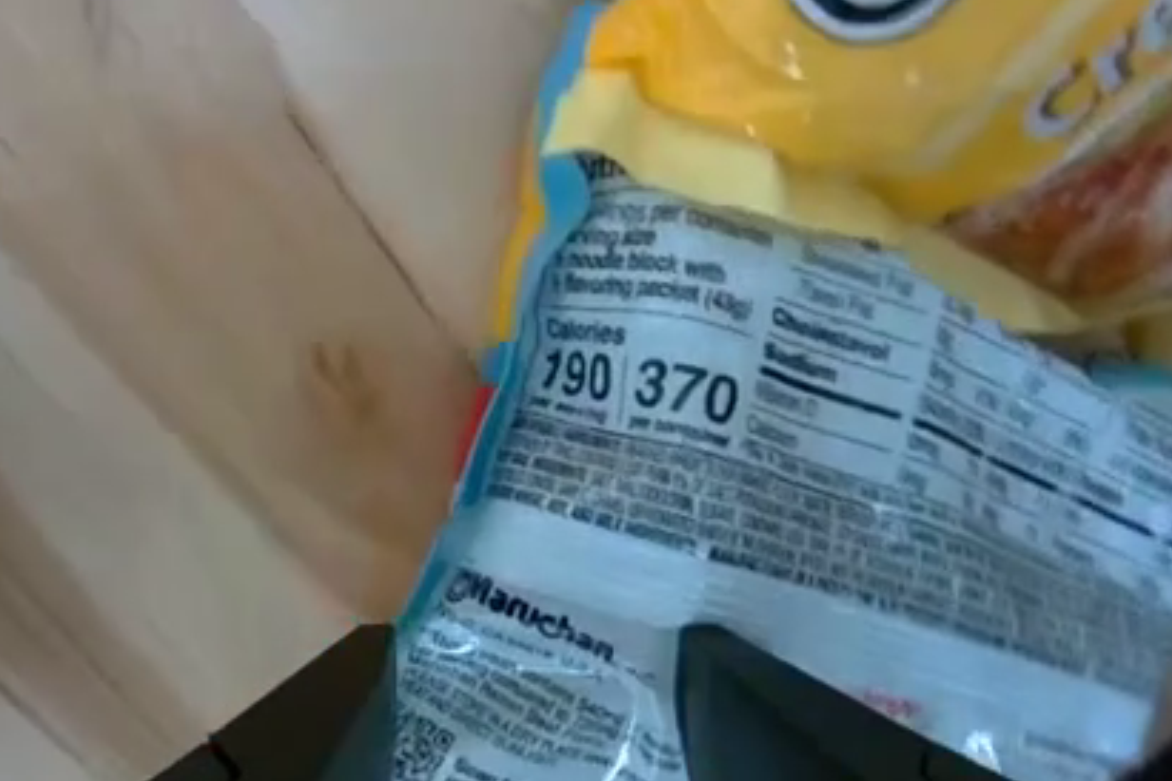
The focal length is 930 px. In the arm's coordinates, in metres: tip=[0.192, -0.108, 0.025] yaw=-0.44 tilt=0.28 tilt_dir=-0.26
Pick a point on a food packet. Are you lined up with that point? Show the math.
Food packet: at (1059, 132)
Going straight down, the gripper lands at: (546, 659)
Offset right in the image ~ 0.060 m
Offset up in the image ~ 0.059 m
Image right, in the arm's axes = (cos(yaw), sin(yaw)) = (cos(-0.44), sin(-0.44)) = (0.905, -0.426)
Image up, in the arm's axes = (-sin(yaw), cos(yaw)) = (0.426, 0.905)
Move = offset right * image right + offset up * image up = 0.060 * (0.905, -0.426) + 0.059 * (0.426, 0.905) = (0.079, 0.028) m
New position = tip + move = (0.192, -0.108) + (0.079, 0.028) = (0.271, -0.080) m
Distance to move = sqrt(0.079**2 + 0.028**2) = 0.084 m
Lined up (within 0.02 m)? 0.084 >= 0.02, so no
